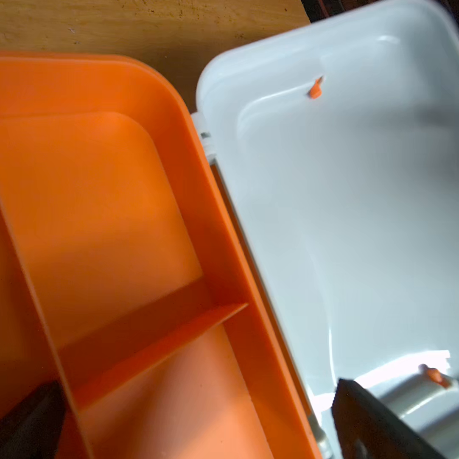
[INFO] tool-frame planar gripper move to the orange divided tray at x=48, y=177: Left 59 mm, up 55 mm
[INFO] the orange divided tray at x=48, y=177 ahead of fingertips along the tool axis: 51 mm
